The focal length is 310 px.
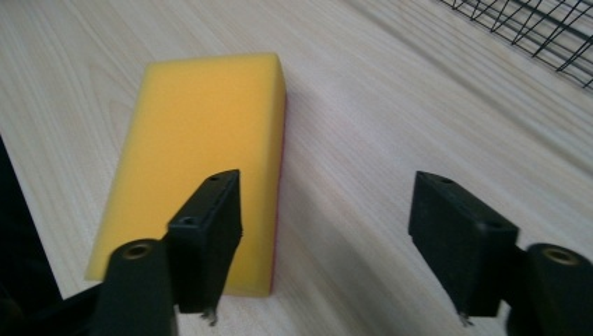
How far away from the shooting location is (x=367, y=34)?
0.599ft

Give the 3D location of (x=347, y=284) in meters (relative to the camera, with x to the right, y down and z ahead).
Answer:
(0.022, 0.051, 0.131)

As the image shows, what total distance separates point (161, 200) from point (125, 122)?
0.086 metres

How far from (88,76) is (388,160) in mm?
204

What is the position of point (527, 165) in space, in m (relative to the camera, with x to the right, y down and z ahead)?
(0.107, -0.001, 0.139)

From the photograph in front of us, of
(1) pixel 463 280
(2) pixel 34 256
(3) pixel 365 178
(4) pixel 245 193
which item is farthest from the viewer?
(2) pixel 34 256

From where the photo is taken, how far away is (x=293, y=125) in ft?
0.546

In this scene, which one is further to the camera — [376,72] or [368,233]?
[376,72]

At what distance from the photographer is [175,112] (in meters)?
0.144

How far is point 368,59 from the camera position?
6.91 inches

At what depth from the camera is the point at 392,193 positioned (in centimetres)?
14.4

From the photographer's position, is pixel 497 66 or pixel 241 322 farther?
pixel 497 66

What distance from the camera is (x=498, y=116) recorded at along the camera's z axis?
0.150m

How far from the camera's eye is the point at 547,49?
0.160m

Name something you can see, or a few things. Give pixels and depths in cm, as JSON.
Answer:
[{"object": "sponge", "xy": [203, 154], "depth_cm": 13.3}]

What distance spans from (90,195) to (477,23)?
0.241 m

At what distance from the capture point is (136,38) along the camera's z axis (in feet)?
0.702

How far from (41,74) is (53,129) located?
2.12 inches
